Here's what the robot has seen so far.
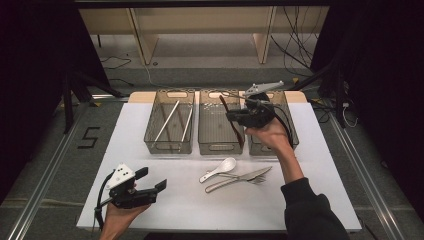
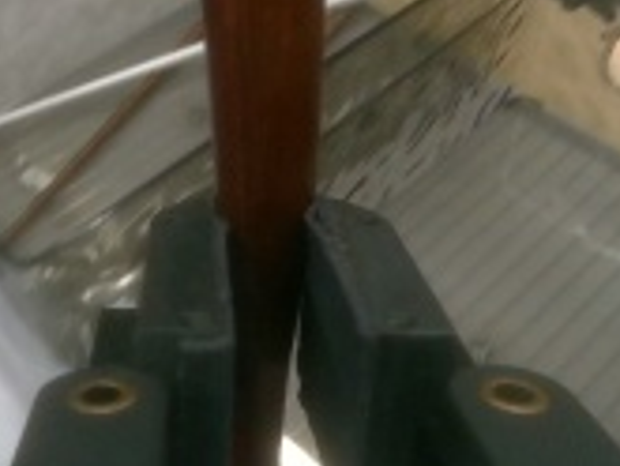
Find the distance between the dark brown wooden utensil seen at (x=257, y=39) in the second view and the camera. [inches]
about 3.2 inches
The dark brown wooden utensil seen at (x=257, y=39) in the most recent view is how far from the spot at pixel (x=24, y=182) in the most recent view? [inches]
about 12.7 inches
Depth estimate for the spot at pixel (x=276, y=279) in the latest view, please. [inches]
about 3.6 inches
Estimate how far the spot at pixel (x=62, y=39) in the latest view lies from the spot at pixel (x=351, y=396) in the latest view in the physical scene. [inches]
about 14.8 inches
